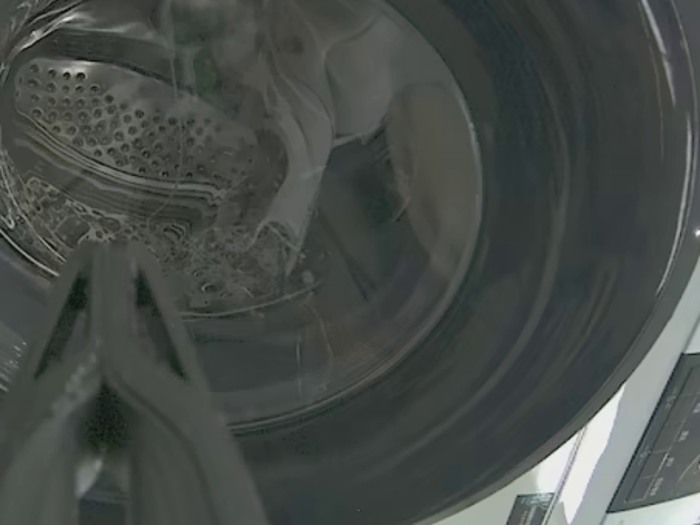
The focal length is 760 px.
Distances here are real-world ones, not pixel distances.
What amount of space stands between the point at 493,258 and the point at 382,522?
18.7 cm

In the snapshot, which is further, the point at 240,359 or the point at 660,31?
the point at 240,359

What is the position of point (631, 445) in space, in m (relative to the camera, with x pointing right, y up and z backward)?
(0.171, -0.116, -0.556)

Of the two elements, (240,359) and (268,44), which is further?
(240,359)

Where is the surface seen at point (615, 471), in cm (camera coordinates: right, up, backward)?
(16.7, -13.7, -57.3)

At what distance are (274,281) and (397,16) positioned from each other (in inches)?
6.95

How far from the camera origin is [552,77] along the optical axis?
1.124ft

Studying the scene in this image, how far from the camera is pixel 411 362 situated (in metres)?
0.443

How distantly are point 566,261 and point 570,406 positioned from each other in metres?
0.088

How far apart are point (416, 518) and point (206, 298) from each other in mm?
180

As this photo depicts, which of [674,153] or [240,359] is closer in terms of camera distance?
[674,153]

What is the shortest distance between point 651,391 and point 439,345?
0.159 meters

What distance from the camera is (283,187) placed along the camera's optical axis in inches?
16.42

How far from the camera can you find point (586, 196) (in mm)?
372

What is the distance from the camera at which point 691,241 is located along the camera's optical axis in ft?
1.238

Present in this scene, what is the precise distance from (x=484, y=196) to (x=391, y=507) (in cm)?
20.5

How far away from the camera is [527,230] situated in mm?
389

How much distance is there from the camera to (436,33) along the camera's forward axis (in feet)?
1.088

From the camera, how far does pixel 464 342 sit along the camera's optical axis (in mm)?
430

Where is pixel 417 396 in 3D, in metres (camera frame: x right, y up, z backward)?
(0.035, -0.074, -0.450)

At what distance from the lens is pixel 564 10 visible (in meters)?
0.322
